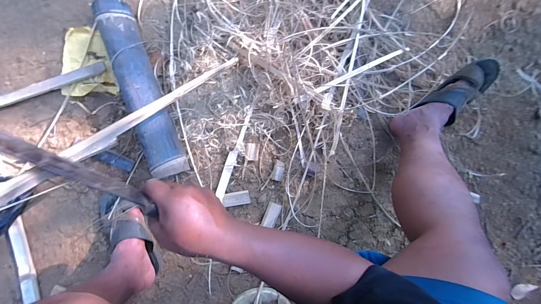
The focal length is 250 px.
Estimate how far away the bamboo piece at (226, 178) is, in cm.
70.2
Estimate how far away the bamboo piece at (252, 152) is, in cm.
71.3
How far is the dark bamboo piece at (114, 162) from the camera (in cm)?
68.2
